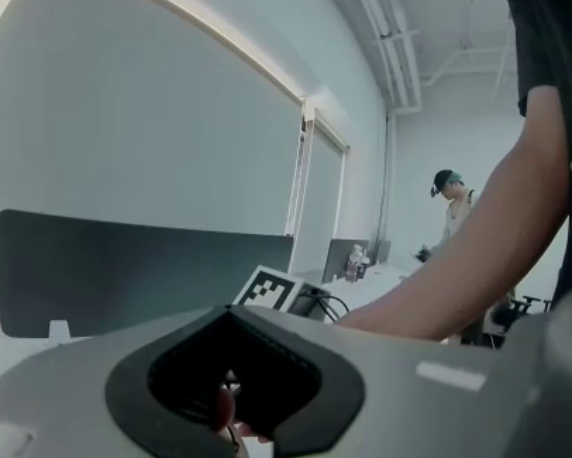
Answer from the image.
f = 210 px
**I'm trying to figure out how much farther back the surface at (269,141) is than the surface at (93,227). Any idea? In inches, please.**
25.5

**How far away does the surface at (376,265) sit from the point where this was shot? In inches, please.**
88.0

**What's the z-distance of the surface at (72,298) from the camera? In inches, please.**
9.9

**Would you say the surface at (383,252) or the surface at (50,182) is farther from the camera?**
surface at (383,252)

